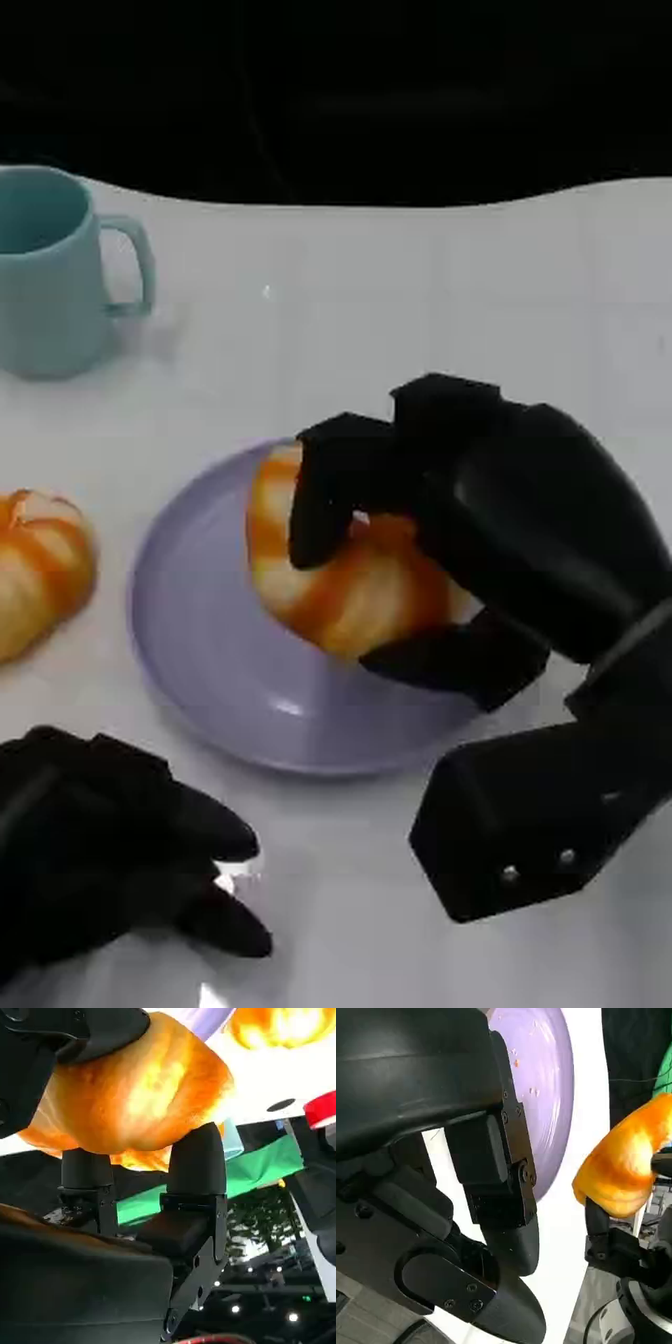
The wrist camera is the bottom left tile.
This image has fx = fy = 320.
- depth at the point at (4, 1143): 42 centimeters
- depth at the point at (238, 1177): 98 centimeters
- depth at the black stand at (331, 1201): 127 centimeters
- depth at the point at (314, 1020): 26 centimeters
